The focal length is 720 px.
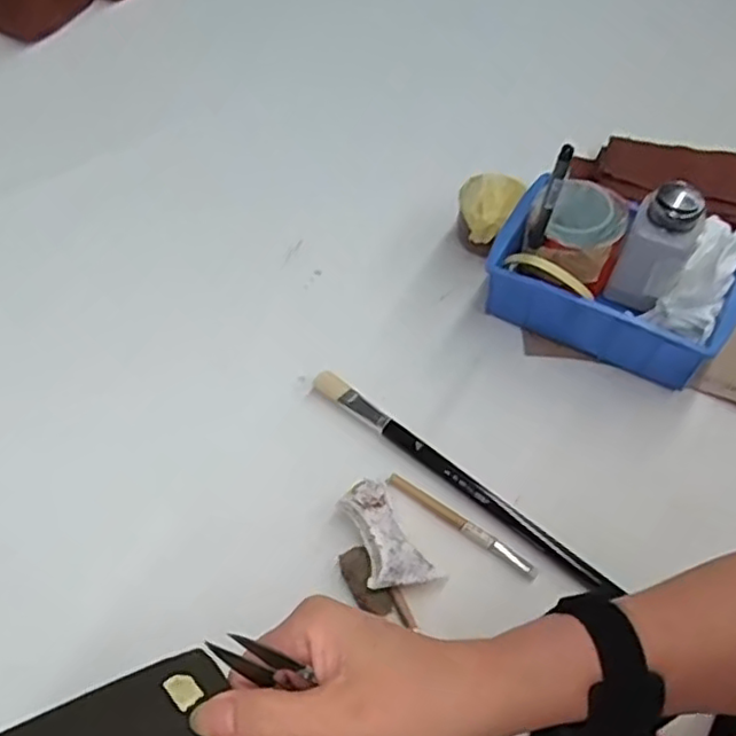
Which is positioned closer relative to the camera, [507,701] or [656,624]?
[507,701]

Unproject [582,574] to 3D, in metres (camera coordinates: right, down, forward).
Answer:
(0.156, 0.149, 0.503)

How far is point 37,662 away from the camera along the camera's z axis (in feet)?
2.573

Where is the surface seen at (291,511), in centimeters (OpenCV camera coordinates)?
(-8.7, 16.6, 81.9)

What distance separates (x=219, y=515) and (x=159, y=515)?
0.229 feet

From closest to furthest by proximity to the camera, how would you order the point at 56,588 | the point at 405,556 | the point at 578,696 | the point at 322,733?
the point at 322,733 < the point at 578,696 < the point at 405,556 < the point at 56,588

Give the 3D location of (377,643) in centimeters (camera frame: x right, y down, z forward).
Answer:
(0.4, 10.9, 27.4)

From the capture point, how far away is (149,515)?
831 mm

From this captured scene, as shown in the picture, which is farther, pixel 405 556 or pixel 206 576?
pixel 206 576

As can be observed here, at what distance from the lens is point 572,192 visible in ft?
2.082

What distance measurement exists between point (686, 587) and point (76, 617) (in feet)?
2.300

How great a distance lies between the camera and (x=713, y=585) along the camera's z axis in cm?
32.8

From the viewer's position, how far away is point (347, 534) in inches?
20.78

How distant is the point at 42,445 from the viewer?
82.1 centimetres

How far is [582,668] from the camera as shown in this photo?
0.943 feet

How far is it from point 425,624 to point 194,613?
42.5cm

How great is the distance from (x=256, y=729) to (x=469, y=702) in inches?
3.22

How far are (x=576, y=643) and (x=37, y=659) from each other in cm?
70.1

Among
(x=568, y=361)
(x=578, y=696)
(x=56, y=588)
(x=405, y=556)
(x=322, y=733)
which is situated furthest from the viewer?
(x=56, y=588)

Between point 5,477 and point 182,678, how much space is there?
0.621 meters

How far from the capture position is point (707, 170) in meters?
0.736

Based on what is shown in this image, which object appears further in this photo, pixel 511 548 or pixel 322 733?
pixel 511 548

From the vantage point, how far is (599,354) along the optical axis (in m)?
0.616
